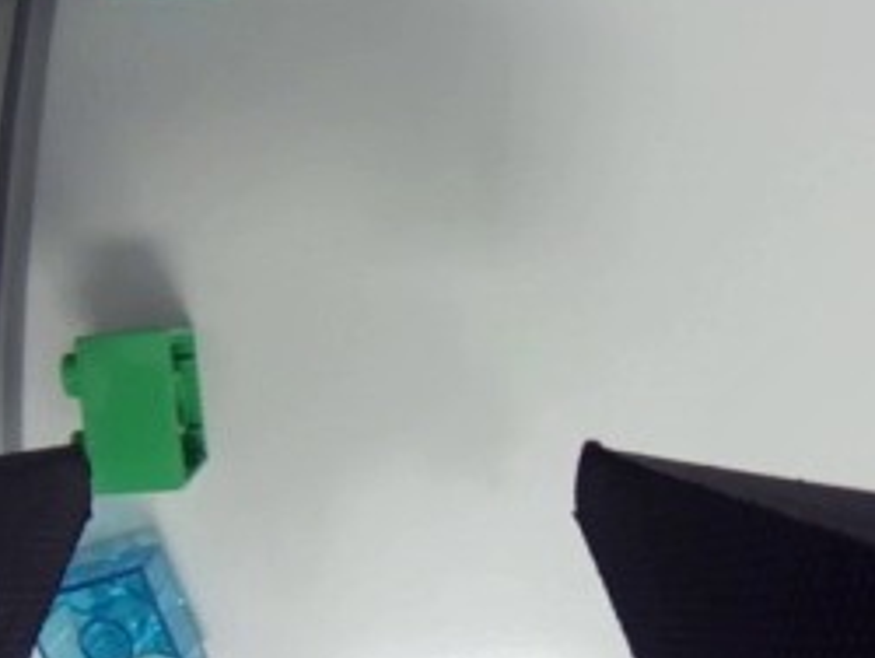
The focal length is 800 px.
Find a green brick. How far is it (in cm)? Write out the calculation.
Location: (131, 407)
Opposite edges: (124, 330), (142, 494)
Size in the image = √((142 - 124)² + (494 - 330)²) = 165 px
Actual size ≈ 3.2 cm
Distance = focal length × actual size / size in the image = 800 × 3.2 / 165 = 15.5 cm
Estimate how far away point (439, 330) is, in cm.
18.1
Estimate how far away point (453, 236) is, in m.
0.183
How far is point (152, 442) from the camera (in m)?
0.147
